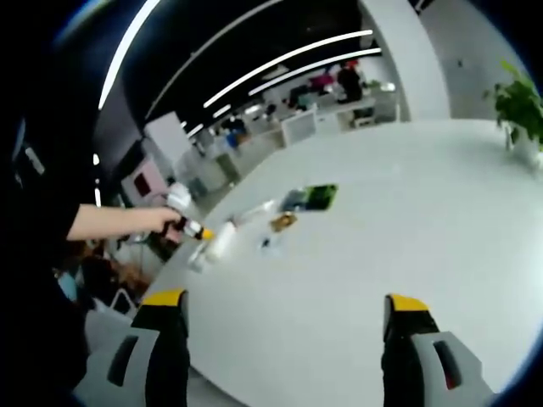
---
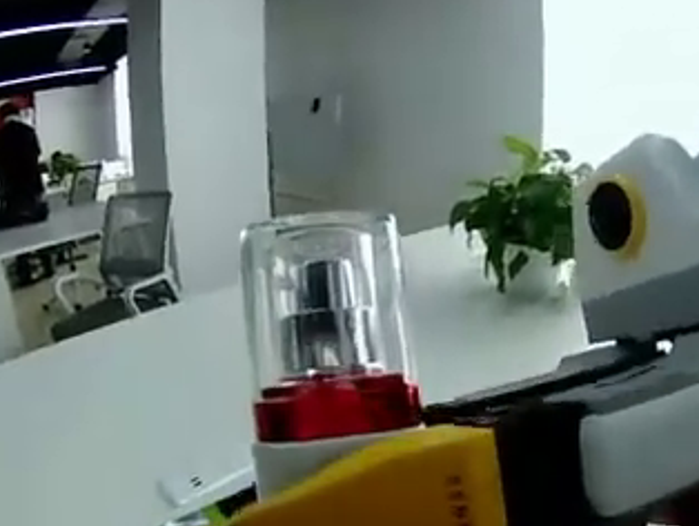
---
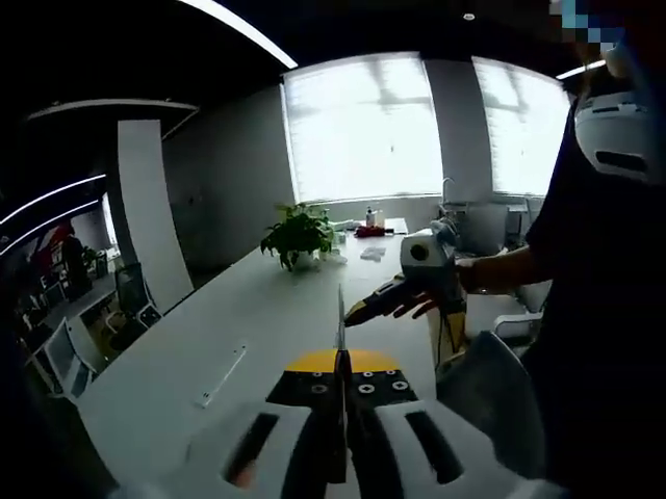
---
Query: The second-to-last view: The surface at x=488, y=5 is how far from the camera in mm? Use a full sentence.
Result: The camera's distance to the surface at x=488, y=5 comes out to 2375 millimetres.
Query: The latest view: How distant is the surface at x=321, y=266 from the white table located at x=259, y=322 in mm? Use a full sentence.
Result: The Euclidean distance from the white table located at x=259, y=322 to the surface at x=321, y=266 measures 508 millimetres.
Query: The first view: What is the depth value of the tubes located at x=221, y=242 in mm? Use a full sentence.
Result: The tubes located at x=221, y=242 sit 456 millimetres from the camera.
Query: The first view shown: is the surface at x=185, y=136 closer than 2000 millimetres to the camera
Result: No
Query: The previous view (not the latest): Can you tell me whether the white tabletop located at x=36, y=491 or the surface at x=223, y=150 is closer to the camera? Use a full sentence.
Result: Of the white tabletop located at x=36, y=491 and the surface at x=223, y=150, the lower depth value goes to the white tabletop located at x=36, y=491.
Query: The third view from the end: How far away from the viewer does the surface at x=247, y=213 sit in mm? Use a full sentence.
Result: Measured from the camera, the surface at x=247, y=213 is 531 millimetres away.
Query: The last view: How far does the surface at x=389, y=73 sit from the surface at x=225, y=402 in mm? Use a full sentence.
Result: The real-world distance between the surface at x=225, y=402 and the surface at x=389, y=73 is approximately 2954 millimetres.
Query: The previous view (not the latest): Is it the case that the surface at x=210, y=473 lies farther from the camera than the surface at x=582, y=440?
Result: Yes
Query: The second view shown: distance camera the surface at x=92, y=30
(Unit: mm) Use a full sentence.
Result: The distance between the lens and the surface at x=92, y=30 is 4637 millimetres.
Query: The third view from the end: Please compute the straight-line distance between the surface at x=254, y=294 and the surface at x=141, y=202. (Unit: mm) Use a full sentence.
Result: The straight-line distance between the surface at x=254, y=294 and the surface at x=141, y=202 is 919 millimetres.
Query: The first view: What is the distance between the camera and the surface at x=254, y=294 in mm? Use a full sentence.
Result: From the lens, the surface at x=254, y=294 is about 307 millimetres away.
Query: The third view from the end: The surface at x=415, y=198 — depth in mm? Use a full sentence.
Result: The surface at x=415, y=198 is at a depth of 316 millimetres.
